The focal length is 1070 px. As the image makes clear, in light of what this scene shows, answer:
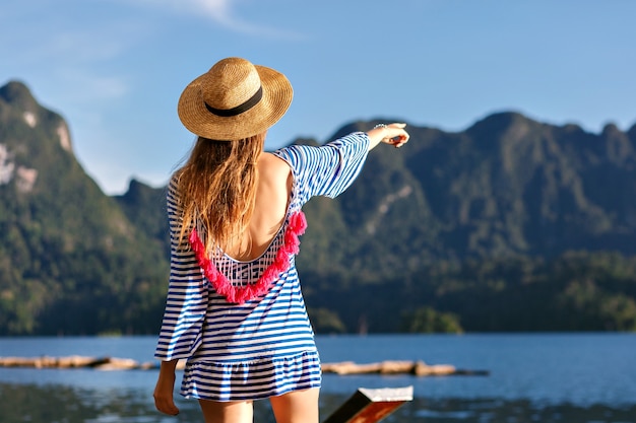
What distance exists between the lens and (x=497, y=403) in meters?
30.5

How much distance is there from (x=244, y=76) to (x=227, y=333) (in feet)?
1.87

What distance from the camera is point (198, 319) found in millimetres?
2359

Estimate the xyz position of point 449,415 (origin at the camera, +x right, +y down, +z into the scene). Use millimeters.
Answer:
(3166, 4914, 25766)

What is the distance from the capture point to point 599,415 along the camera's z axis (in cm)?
2697

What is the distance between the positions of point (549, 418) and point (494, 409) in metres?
2.34

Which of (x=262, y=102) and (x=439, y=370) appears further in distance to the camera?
(x=439, y=370)

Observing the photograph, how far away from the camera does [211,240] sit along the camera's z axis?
2354mm

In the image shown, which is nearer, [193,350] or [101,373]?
[193,350]

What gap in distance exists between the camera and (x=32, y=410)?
78.5 feet

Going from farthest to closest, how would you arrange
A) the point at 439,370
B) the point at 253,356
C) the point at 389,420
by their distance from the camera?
the point at 439,370
the point at 389,420
the point at 253,356

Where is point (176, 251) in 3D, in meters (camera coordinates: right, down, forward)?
(-0.32, 0.09, 2.39)

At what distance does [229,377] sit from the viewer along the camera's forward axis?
91.2 inches

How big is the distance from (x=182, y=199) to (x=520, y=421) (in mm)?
24056

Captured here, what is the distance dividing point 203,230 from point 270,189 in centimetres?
18

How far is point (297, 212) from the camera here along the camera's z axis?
95.0 inches

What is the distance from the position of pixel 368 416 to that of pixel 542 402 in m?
29.8

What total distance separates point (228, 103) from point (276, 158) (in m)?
0.16

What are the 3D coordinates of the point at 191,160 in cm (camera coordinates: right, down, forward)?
(-29, -11, 242)

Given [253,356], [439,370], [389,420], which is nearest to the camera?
[253,356]

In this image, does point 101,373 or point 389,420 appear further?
point 101,373

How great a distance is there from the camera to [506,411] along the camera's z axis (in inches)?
1101

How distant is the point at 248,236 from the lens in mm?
2387
